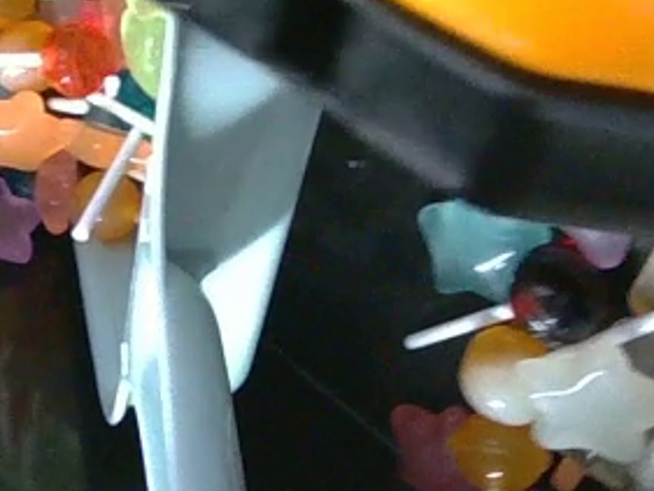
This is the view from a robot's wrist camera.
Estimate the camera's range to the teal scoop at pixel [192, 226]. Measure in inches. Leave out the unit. 4.8
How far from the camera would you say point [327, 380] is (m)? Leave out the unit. 0.186
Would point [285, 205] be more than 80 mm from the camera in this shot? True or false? true
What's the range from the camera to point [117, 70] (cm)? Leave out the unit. 16.6
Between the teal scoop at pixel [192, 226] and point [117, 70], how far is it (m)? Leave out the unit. 0.058
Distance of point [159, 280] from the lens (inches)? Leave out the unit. 4.6
